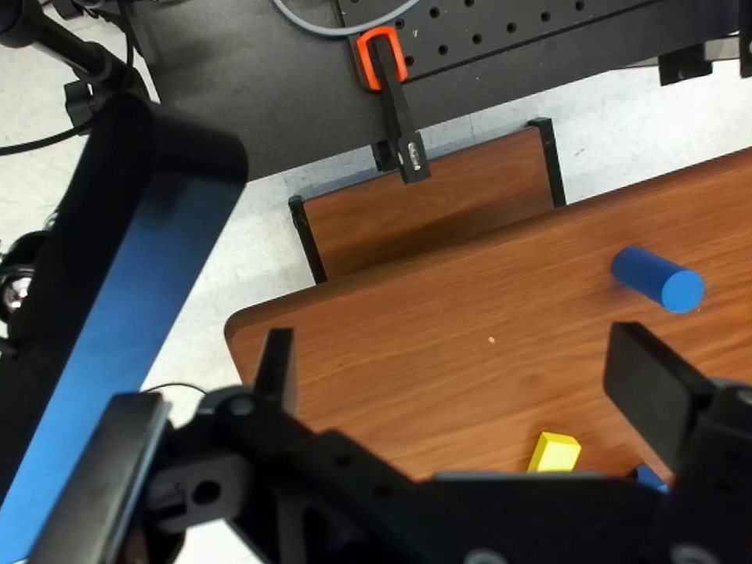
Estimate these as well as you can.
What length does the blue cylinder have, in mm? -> 72 millimeters
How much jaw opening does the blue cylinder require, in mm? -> 28 millimeters
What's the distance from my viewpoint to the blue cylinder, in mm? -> 384 millimeters
